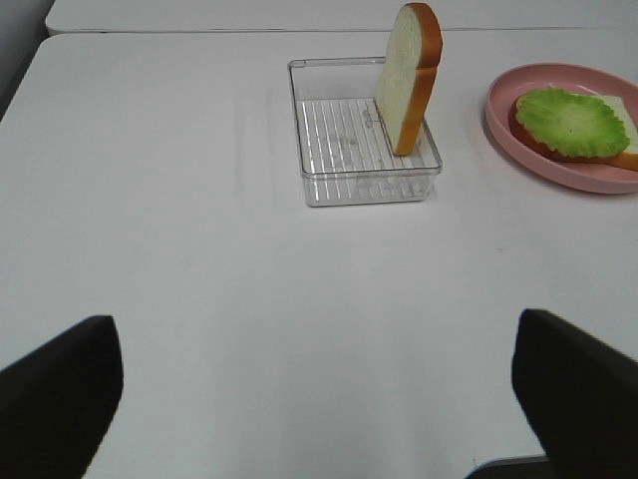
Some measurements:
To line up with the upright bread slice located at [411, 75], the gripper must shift right.
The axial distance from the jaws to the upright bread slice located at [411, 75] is 15 in.
